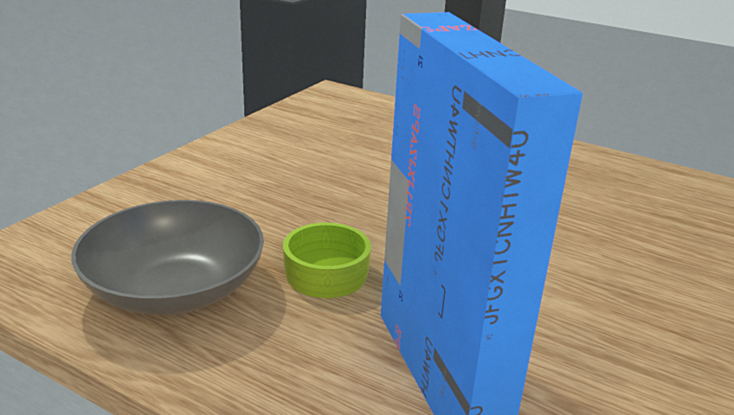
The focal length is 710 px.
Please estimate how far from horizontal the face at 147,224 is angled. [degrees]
59 deg.
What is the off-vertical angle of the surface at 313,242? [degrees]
4 deg.
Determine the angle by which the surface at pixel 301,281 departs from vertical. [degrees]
4 deg.
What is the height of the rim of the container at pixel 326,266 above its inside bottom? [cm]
2.4 centimeters.
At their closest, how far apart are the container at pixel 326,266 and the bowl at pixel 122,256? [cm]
1.8 centimeters.
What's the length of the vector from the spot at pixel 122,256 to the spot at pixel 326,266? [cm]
17.4 centimeters.
